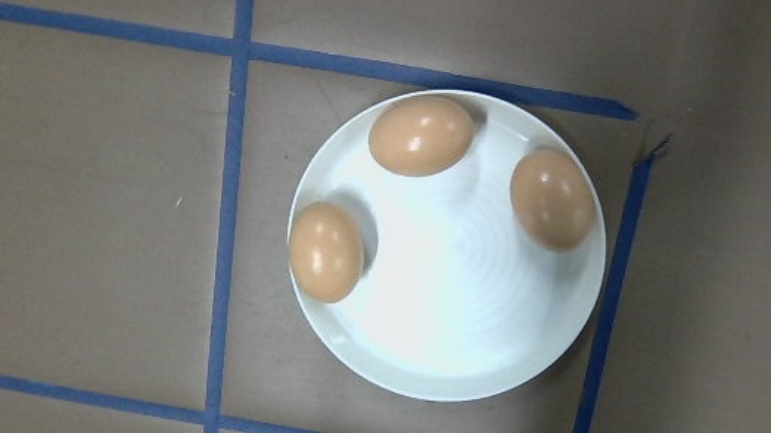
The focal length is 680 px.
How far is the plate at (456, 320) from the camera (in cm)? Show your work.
Actual size: about 18.5 cm
Edges: (429, 92), (467, 399)
Apparent size = sqrt((467 - 429)^2 + (399 - 92)^2) = 309 px
Distance = focal length * actual size / apparent size = 680 * 18.5 / 309 = 40.7 cm
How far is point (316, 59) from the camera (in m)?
0.386
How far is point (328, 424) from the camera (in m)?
0.442
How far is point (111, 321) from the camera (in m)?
0.434
